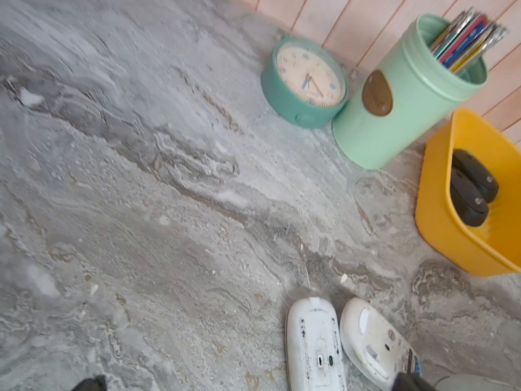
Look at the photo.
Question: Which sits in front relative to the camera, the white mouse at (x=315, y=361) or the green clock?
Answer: white mouse

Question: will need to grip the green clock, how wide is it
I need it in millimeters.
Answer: 113

